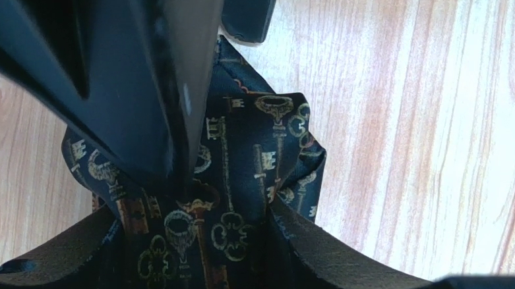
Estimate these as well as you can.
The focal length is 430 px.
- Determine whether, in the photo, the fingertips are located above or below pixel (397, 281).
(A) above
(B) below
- (A) above
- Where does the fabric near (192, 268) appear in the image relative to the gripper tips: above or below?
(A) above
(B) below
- (B) below
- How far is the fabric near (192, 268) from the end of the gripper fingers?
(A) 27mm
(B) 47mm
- (B) 47mm
